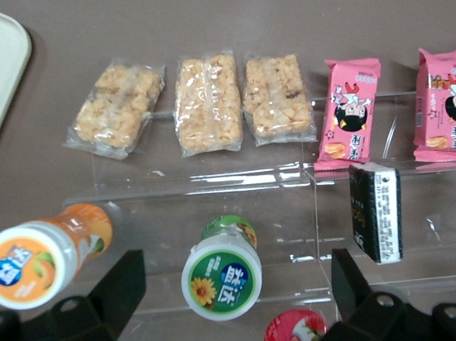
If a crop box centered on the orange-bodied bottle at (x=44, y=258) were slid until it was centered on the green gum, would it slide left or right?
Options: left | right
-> right
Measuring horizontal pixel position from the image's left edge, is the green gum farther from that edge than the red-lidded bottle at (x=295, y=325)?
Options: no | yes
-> no
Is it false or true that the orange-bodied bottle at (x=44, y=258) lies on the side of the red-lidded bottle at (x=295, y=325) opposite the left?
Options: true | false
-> false
